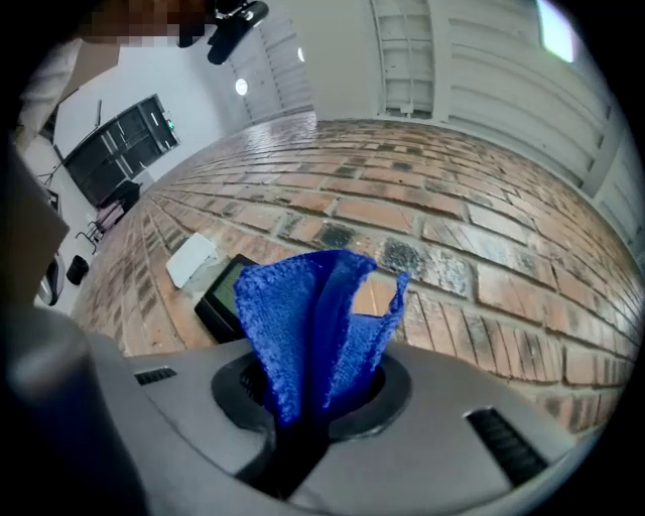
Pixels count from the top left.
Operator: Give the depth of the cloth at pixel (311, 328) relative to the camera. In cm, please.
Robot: 7.1 cm
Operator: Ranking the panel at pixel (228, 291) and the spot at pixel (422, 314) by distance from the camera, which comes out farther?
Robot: the panel at pixel (228, 291)
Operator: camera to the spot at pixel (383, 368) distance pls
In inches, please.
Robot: 2.4 in
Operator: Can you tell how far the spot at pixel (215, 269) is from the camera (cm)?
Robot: 18.8 cm
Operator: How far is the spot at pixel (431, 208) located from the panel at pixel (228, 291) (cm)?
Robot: 28.3 cm
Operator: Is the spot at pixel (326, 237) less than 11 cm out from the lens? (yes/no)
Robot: no
